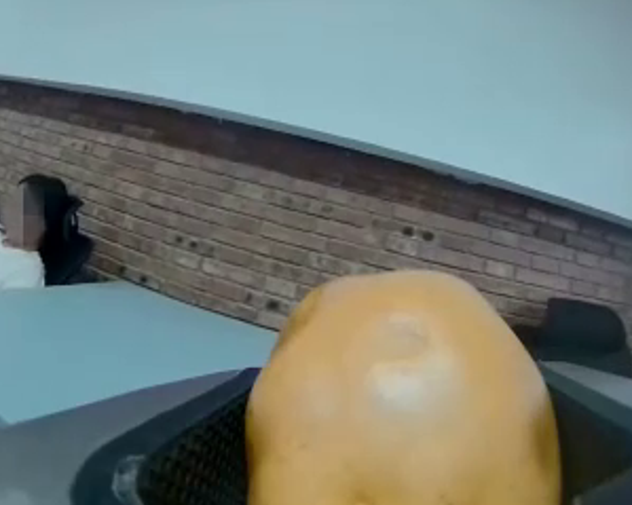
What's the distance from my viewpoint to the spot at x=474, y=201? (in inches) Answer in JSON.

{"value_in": 40.0}

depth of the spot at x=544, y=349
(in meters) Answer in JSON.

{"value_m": 0.843}

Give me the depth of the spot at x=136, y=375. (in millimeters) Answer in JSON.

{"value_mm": 594}

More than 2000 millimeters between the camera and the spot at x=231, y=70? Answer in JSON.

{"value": false}

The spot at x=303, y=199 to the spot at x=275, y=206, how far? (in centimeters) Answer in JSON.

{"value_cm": 9.9}

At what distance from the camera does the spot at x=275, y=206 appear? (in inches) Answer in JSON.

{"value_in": 44.2}

